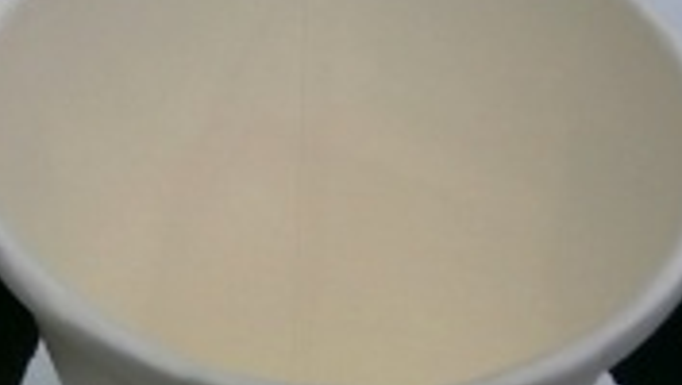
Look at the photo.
Question: How far away does the point at (518, 17) sit from the point where this was shot? [millimetres] A rough figure will do. Reply in plain English.
Answer: Measured from the camera, the point at (518, 17) is 98 millimeters away.

Question: Camera-to-point at (502, 21) range? [millimetres] A rough figure will do. Reply in plain English.
Answer: The range from the camera to the point at (502, 21) is 99 millimeters.

Question: Of the point at (649, 113) and the point at (213, 128), which is a longer way from the camera? Reply in plain English.
Answer: For the point at (649, 113) versus the point at (213, 128), the deeper object is the point at (213, 128).

Question: Let me check the distance from the point at (649, 113) to the point at (306, 51). [millimetres] A rough figure will do. Reply in plain English.
Answer: The real-world distance between the point at (649, 113) and the point at (306, 51) is approximately 41 millimeters.

Question: How far off is the point at (213, 128) from the point at (502, 36)? [millimetres] A rough figure will do. Reply in plain English.
Answer: From the point at (502, 36) to the point at (213, 128) it is 37 millimeters.

Question: What depth does the camera see the point at (664, 105) at? [millimetres] A rough figure will do. Reply in plain English.
Answer: The camera sees the point at (664, 105) at a depth of 83 millimeters.

